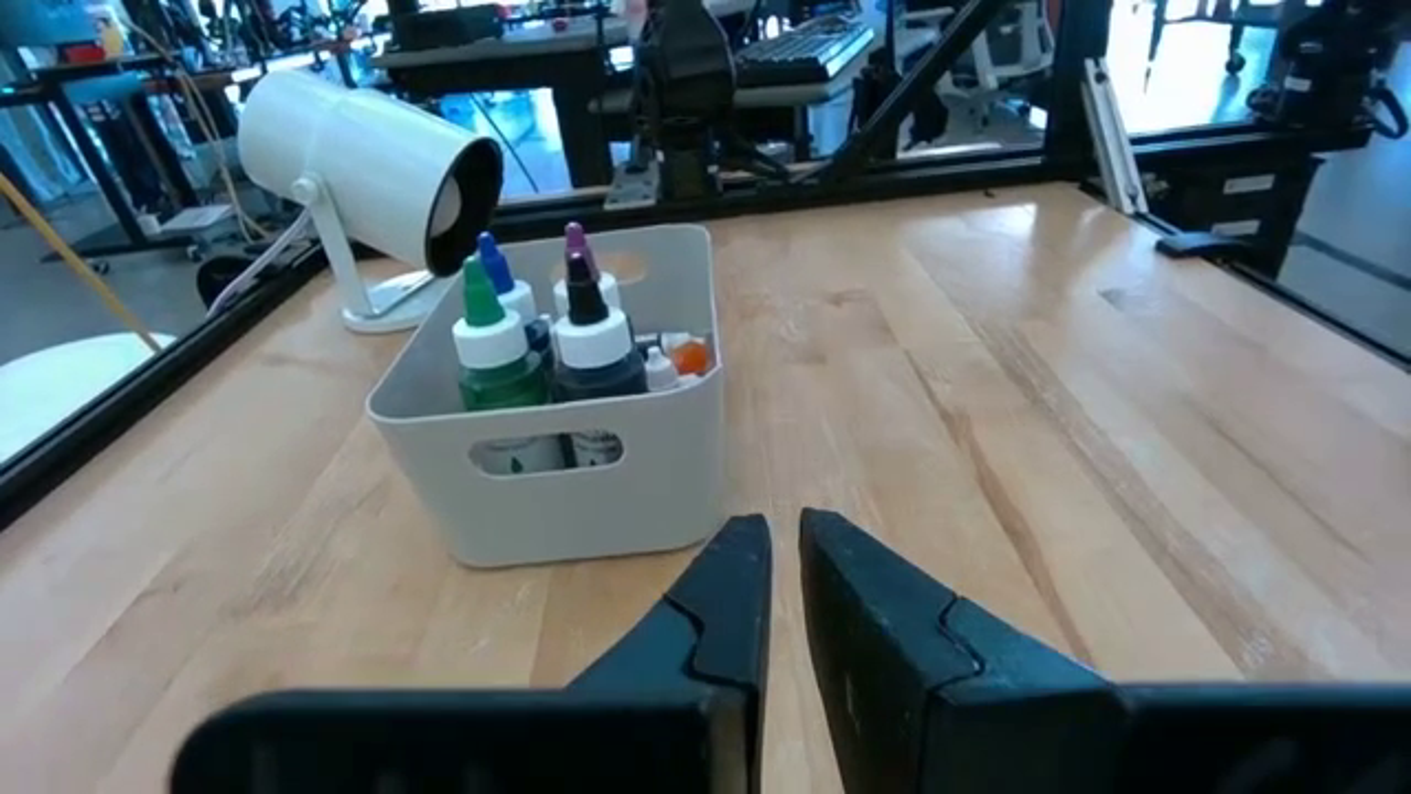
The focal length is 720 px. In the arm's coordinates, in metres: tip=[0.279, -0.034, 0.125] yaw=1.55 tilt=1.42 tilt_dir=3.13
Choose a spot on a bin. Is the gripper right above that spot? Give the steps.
Bin: at (561, 442)
Going straight down, the gripper lands: below the picture
Gap right in the picture ≈ -0.076 m
Gap up in the picture ≈ 0.154 m
Picture right, in the arm's axes = (cos(yaw), sin(yaw)) = (cos(1.55), sin(1.55)) = (0.021, 1.000)
Picture up, in the arm's axes = (-sin(yaw), cos(yaw)) = (-1.000, 0.021)
Move = gap right × picture right + gap up × picture up = -0.076 × (0.021, 1.000) + 0.154 × (-1.000, 0.021) = (-0.156, -0.073) m
Target = tip + move = (0.279, -0.034) + (-0.156, -0.073) = (0.123, -0.107) m
Distance to move = √((-0.156)² + (-0.073)²) = 0.172 m
Lined up (within 0.02 m)? 0.172 ≥ 0.02, so no
